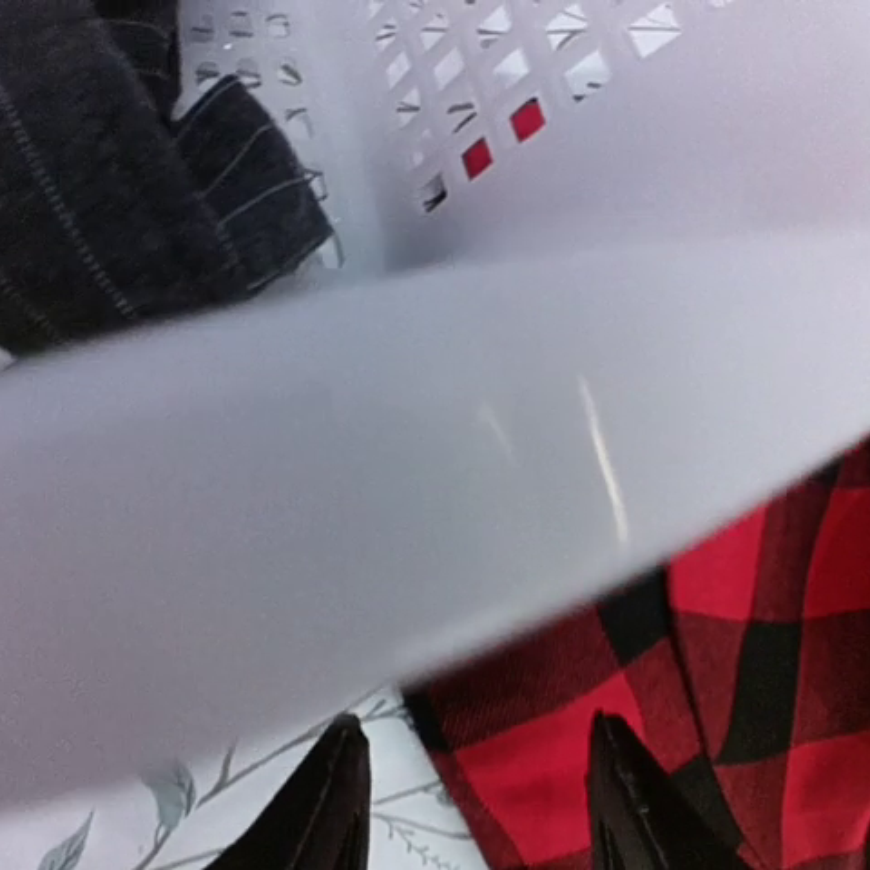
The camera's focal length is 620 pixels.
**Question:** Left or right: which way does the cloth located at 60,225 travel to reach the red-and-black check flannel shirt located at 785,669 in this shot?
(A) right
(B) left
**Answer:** A

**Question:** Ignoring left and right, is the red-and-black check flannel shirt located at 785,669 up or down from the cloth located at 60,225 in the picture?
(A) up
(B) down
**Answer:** B

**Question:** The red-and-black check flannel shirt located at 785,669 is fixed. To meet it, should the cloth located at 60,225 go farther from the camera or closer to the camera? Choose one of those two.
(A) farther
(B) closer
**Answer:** A

